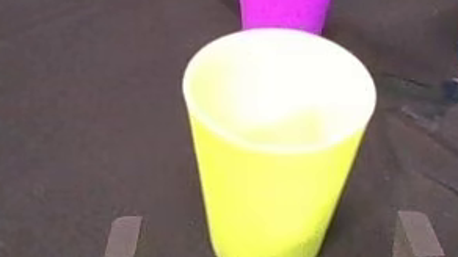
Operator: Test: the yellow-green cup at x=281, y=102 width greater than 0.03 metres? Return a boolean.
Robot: True
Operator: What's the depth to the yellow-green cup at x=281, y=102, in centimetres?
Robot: 23.8 centimetres.
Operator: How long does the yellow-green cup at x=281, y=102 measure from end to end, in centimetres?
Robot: 9.1 centimetres.
